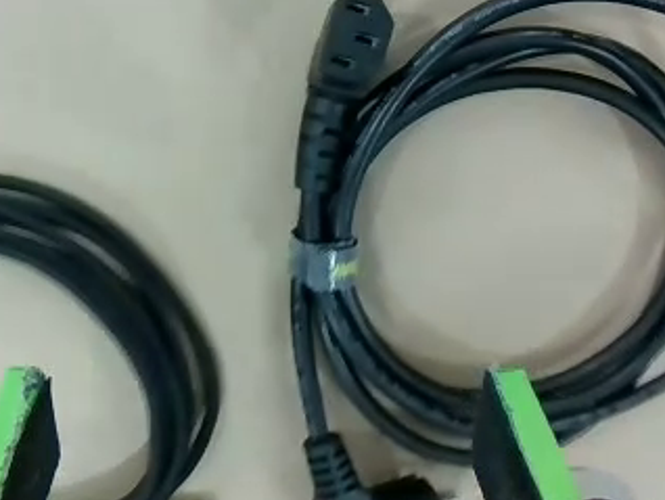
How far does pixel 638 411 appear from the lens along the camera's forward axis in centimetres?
26.6

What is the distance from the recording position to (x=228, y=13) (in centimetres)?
21.1

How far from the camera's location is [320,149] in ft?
0.672

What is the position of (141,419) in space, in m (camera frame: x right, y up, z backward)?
(-0.064, -0.059, -0.250)

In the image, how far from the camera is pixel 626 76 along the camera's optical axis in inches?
8.54

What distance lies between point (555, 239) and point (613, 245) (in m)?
0.022

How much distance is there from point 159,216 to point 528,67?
0.120m

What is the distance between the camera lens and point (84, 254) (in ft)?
0.714

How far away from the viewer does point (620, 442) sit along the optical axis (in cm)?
27.0

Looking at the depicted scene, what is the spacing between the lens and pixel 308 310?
230 mm

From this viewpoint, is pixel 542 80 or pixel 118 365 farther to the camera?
pixel 118 365

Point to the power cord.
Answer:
[553, 222]

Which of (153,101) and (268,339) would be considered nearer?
(153,101)

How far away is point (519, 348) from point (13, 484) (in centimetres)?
18.5

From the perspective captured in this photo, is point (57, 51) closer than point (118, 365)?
Yes

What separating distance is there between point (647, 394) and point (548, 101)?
107mm

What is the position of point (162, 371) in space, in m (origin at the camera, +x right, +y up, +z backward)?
(-0.052, -0.038, -0.230)

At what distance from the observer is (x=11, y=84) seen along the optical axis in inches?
8.31
